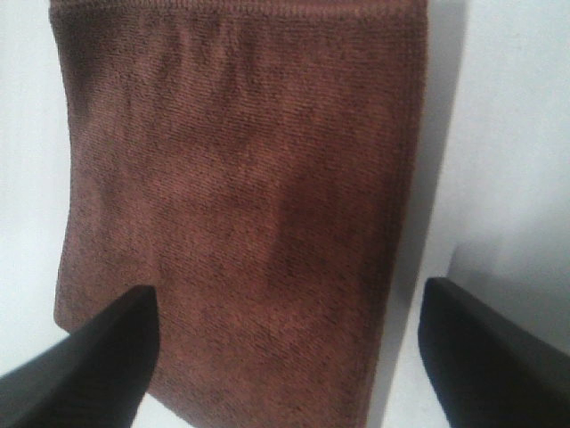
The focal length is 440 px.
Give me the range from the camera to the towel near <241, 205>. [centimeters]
16.0 cm.
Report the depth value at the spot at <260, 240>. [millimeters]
157 mm.
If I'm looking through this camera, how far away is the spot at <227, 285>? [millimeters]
168 mm.
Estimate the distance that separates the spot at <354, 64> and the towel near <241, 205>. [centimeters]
6.3 cm.
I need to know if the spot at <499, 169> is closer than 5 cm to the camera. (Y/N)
N.
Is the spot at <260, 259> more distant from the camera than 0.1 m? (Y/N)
Y.
